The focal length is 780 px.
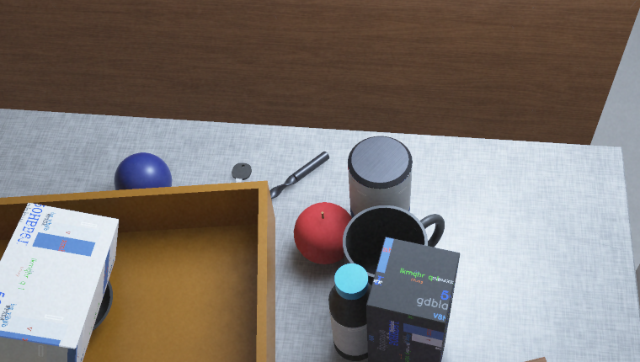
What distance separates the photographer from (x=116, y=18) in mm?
1069

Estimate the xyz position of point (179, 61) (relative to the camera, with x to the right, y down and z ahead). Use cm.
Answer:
(-20.1, -17.2, 112.5)

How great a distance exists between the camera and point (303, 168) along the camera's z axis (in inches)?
36.61

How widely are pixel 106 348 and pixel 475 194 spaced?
0.44 meters

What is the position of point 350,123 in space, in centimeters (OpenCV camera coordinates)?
(4.7, -8.8, 119.1)

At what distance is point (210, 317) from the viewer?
83.6cm

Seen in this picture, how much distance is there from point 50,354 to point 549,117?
74.9cm

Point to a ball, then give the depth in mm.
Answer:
(142, 173), 877 mm

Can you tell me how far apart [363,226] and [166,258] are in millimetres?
234

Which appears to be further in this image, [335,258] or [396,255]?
[335,258]

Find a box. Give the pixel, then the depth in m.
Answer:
[44,297], 0.733 m

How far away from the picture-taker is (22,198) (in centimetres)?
85.3

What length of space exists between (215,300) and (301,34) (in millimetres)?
394

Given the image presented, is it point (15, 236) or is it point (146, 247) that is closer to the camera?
point (15, 236)

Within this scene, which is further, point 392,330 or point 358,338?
point 358,338

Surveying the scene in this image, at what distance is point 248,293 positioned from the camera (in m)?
0.85

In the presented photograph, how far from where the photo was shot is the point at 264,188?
0.84m

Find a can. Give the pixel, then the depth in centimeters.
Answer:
[379,174], 78.3 centimeters

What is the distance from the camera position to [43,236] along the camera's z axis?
31.08 inches

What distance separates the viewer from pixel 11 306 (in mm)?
717
